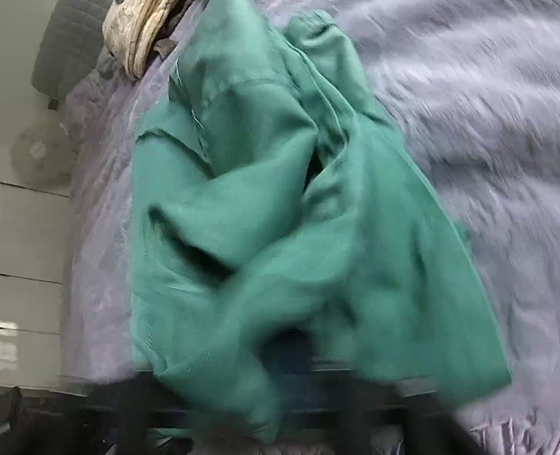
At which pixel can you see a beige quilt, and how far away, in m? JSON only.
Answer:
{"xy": [147, 13], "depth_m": 0.474}

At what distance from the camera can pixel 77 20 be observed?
0.88m

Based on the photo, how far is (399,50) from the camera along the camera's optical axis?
0.483 ft

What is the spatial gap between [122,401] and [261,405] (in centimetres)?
4.1

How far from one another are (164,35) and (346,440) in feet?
2.30

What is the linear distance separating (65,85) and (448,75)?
1.79 m

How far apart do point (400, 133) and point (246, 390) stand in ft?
0.45

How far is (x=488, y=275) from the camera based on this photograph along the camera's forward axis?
0.341 feet

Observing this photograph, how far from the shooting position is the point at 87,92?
3.550 ft

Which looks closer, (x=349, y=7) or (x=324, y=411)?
(x=324, y=411)

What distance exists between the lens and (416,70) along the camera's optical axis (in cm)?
13.9

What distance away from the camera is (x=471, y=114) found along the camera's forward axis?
11.6 cm

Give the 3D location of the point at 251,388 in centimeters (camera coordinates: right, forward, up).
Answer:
(-0.7, 7.9, -4.8)

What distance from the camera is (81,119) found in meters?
1.14

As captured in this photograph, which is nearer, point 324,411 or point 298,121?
point 324,411

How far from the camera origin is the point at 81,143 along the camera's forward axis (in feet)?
3.90

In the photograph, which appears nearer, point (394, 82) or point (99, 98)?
point (394, 82)

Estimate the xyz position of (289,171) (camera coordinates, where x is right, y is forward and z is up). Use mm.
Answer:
(4, 116, 22)
